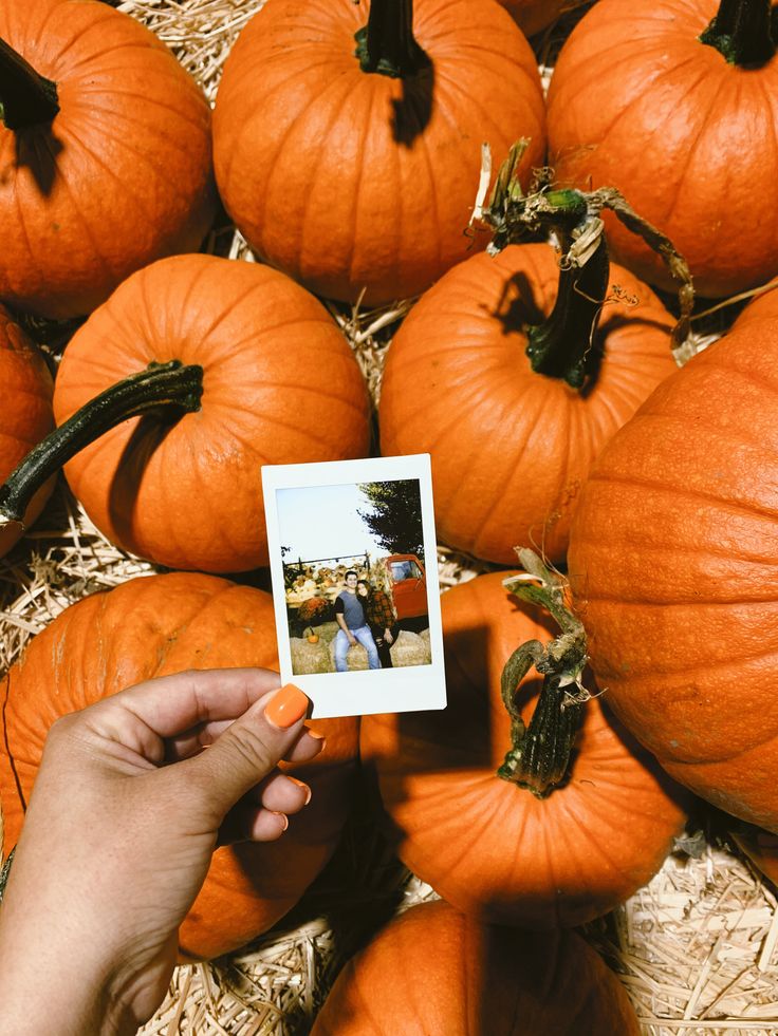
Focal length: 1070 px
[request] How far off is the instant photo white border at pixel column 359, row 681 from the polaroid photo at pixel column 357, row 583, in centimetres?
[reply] The Euclidean distance from the polaroid photo at pixel column 357, row 583 to the instant photo white border at pixel column 359, row 681 measures 3.3 cm.
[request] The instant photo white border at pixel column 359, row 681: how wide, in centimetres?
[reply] Measured across, the instant photo white border at pixel column 359, row 681 comes to 5.5 cm.
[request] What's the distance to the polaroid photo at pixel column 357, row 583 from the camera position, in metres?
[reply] The distance from the camera to the polaroid photo at pixel column 357, row 583 is 0.361 m.
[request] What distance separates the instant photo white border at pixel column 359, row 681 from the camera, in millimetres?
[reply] Looking through the camera, the instant photo white border at pixel column 359, row 681 is about 356 mm away.
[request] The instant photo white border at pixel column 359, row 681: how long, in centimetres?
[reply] The real-world length of the instant photo white border at pixel column 359, row 681 comes to approximately 8.5 cm.
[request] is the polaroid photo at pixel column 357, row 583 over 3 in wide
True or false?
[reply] False
